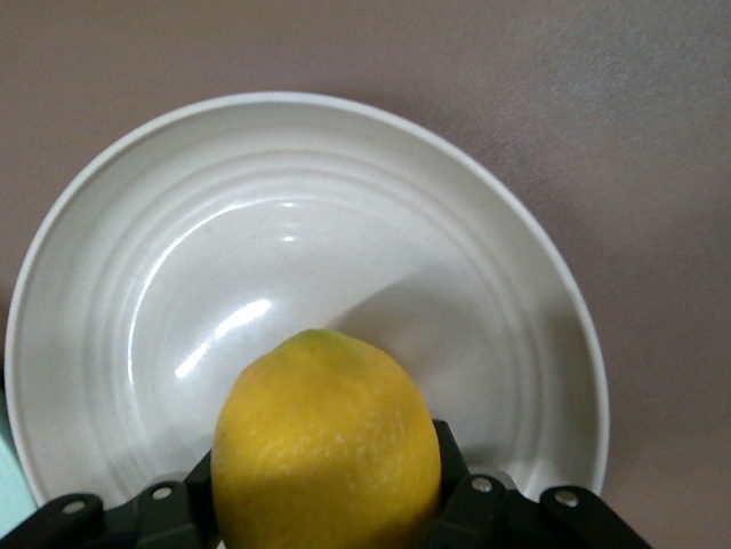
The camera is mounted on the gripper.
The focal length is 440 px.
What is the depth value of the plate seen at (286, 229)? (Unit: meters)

0.148m.

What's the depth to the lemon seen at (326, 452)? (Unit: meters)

0.099m.

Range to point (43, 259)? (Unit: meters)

0.144m.

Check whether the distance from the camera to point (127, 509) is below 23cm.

Yes.

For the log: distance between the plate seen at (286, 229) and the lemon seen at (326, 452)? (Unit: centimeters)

7.6cm.

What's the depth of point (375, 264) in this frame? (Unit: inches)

5.7in.

